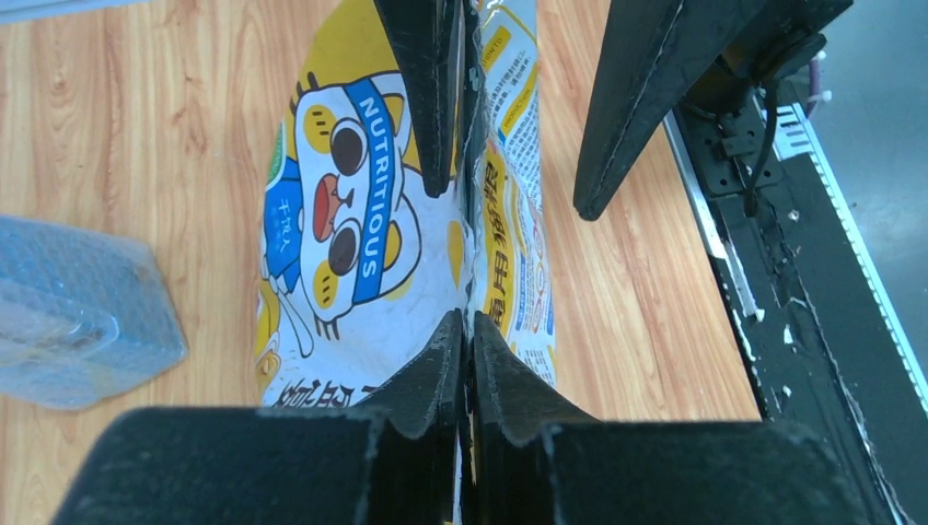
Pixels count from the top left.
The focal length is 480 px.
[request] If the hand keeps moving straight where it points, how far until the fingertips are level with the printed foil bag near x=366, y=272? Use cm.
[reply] 4.5
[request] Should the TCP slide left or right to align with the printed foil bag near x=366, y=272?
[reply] left
